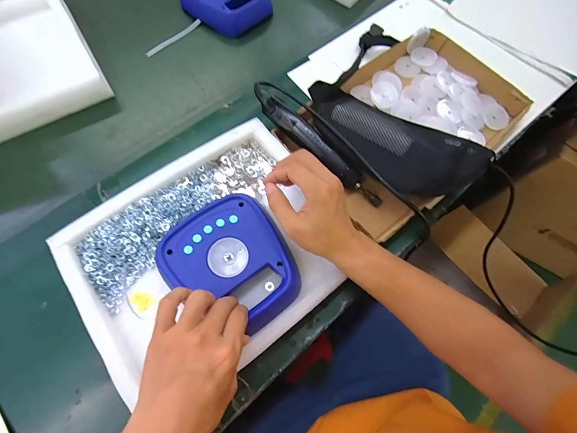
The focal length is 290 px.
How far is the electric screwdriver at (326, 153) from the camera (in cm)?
47.6
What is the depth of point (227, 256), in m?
0.369
